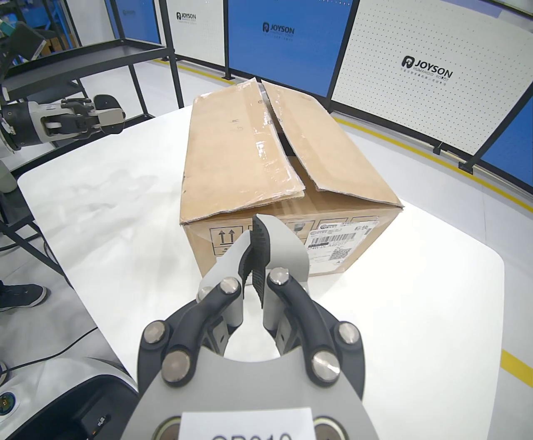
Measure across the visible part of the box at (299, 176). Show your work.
Real size ≈ 22.0 cm
Opposite edges: (183, 177), (380, 176)
Size in the image = √((380 - 183)² + (177 - 176)²) = 197 px
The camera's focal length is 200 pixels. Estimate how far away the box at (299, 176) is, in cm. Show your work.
Depth = focal length · real size / size in the image = 200 · 22.0 / 197 = 22.3 cm
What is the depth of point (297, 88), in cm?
227.0
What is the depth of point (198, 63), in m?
2.825
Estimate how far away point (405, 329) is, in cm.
29.4
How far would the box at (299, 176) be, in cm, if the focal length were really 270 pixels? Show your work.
Depth = focal length · real size / size in the image = 270 · 22.0 / 197 = 30.2 cm
